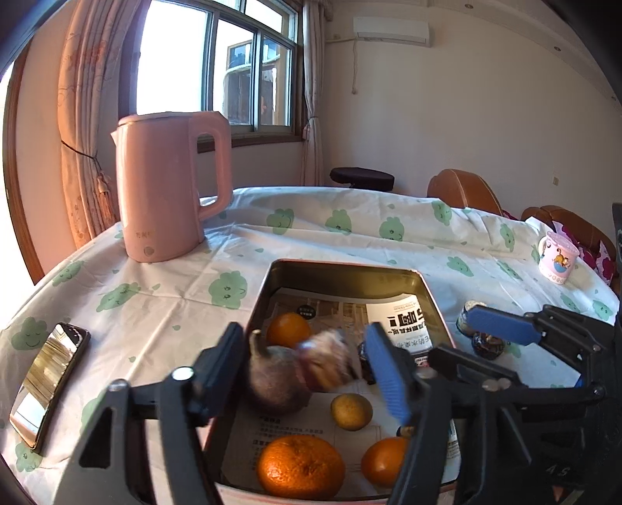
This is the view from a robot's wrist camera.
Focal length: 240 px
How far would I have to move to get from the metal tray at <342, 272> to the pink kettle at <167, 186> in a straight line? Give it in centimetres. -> Best guess: 25.5 cm.
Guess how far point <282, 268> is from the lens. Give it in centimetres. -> Estimated at 23.3 cm.
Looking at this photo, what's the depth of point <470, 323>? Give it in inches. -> The camera is 5.3 in from point <470, 323>.
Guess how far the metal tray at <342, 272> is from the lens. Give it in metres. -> The depth is 0.233 m.
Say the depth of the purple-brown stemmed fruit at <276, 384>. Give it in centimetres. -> Its depth is about 11.8 cm.
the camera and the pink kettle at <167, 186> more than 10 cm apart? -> yes
